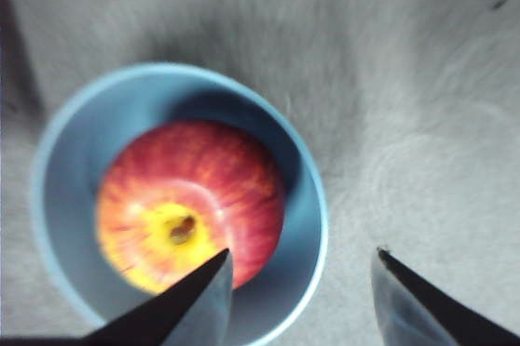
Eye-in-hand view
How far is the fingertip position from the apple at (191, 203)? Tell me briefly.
Measured from the fingertips, the apple at (191, 203) is 5.3 cm away.

